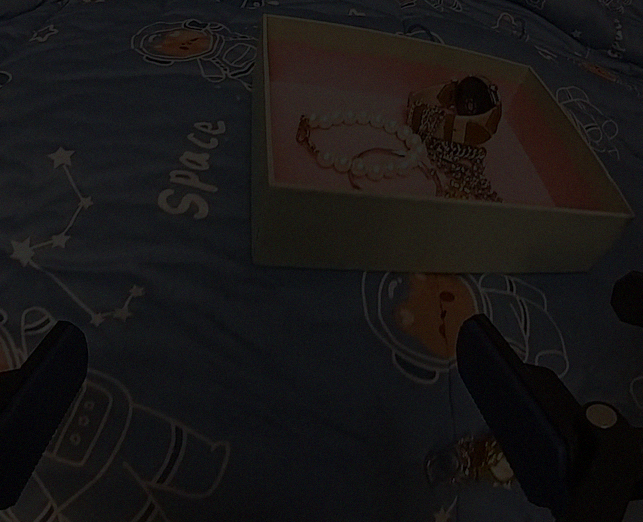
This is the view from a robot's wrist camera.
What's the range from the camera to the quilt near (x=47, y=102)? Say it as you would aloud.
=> Twenty-two centimetres.
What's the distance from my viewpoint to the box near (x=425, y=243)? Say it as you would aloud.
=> Twenty centimetres.
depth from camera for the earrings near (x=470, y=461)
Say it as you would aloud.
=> Sixteen centimetres.
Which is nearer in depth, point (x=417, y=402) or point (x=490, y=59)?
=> Point (x=417, y=402).
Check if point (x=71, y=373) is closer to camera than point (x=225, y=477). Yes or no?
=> Yes.
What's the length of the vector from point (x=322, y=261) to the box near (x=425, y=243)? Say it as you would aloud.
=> Four centimetres.
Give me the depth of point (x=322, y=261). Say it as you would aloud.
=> Twenty centimetres.
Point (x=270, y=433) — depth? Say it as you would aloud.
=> Fifteen centimetres.
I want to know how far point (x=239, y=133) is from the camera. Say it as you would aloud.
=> Twenty-four centimetres.
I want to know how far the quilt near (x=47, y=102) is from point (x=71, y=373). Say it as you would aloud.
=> Nineteen centimetres.
